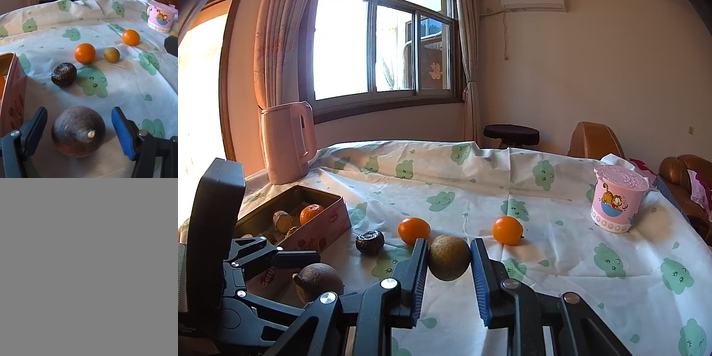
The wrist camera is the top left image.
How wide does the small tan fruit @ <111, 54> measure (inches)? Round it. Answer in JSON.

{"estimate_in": 1}

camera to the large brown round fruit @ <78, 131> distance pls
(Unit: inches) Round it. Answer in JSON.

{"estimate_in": 3}

